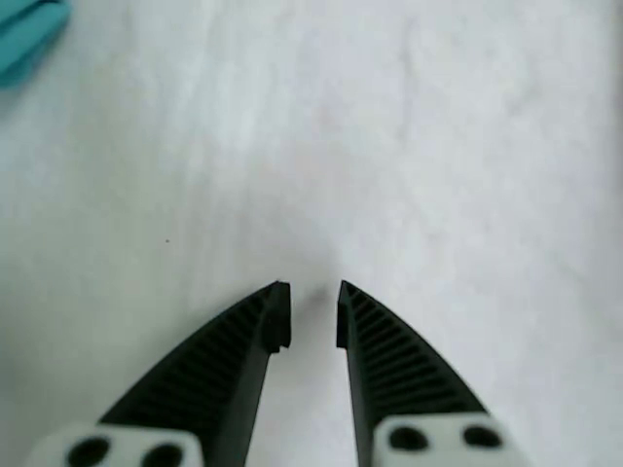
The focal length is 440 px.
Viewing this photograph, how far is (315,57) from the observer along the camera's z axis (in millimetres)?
132

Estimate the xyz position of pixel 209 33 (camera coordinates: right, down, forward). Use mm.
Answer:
(-31, -61, 134)

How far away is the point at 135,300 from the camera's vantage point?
14.1 cm

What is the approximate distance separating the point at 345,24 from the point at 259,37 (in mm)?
26

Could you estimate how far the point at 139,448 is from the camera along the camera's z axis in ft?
0.234

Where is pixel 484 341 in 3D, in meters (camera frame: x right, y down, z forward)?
(0.052, 0.032, 0.132)

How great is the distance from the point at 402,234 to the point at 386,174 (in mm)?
19

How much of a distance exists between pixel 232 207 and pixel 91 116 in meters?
0.053

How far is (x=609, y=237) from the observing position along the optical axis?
0.420 feet

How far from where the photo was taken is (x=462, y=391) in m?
0.087

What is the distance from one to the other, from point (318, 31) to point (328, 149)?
3.5 centimetres

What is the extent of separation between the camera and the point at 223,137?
136mm

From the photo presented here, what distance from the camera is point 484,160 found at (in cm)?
12.9

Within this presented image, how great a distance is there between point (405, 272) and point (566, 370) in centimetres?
5.5

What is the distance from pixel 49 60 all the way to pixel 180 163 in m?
0.053

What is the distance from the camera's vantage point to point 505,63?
0.415ft

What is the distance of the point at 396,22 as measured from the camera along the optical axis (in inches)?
5.07

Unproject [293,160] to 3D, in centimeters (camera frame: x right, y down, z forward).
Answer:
(-0.5, -2.3, 13.4)
